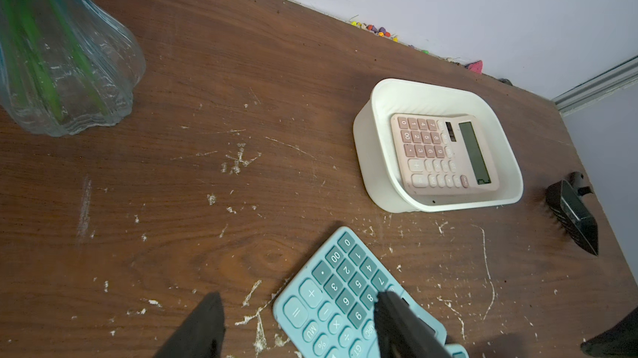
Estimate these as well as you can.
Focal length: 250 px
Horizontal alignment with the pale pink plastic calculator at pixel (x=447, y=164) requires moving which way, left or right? Right.
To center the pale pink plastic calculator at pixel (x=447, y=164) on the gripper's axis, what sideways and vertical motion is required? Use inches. Right 8.5 in, down 3.0 in.
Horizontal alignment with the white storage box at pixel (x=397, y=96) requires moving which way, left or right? Right.
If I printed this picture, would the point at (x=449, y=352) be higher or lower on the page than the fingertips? Lower.
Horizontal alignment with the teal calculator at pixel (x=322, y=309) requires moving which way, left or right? Right.
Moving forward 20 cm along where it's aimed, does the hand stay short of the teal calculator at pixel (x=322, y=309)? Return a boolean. False
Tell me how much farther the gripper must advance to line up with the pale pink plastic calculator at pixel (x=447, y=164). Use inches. About 10.2 in.
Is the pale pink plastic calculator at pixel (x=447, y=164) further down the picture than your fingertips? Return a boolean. False.
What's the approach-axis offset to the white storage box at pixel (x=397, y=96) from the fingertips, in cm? About 28.9 cm.
